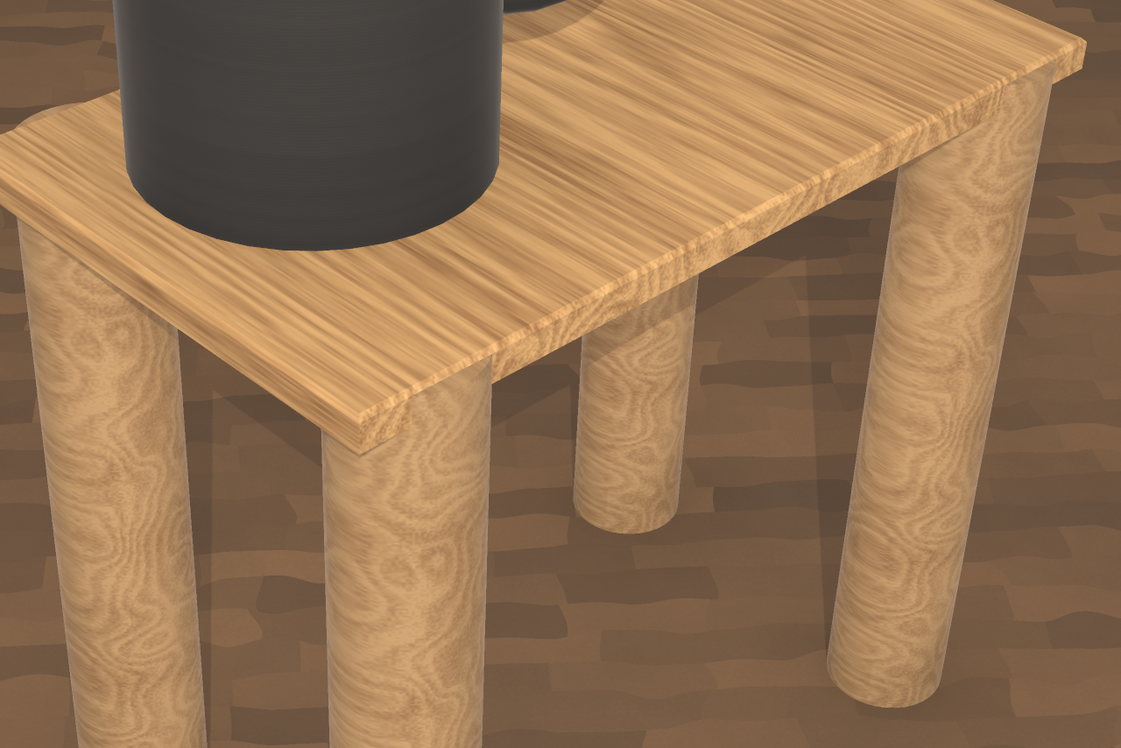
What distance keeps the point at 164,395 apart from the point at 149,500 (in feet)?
0.08

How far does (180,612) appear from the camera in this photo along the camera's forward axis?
0.47 m

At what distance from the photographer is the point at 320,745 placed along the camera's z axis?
523mm

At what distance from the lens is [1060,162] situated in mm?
757

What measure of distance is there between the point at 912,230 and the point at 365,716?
158 millimetres

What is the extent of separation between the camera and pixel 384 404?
349 millimetres

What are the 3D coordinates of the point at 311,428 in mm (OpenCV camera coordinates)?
(-68, 15, 621)

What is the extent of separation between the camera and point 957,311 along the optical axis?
47.4cm

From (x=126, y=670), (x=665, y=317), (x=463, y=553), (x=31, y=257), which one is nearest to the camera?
(x=463, y=553)

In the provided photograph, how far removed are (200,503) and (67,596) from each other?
0.13 metres

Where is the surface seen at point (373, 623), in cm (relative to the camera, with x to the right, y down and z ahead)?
(-3.1, 4.2, 38.0)

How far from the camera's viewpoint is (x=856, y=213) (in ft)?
2.38

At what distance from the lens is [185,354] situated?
0.65 metres

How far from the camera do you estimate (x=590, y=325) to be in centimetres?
37.8

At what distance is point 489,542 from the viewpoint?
585mm

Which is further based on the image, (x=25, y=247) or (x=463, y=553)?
(x=25, y=247)

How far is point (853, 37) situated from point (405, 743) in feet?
0.55

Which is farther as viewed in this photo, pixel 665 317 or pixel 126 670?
pixel 665 317

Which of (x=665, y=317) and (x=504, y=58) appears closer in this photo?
(x=504, y=58)

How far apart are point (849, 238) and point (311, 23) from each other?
0.38 m

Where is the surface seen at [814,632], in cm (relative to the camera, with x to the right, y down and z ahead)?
(6.3, 6.4, 56.1)

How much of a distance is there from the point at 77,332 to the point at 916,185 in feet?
0.56

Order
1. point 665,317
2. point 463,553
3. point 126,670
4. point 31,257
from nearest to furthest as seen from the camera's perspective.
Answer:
point 463,553
point 31,257
point 126,670
point 665,317
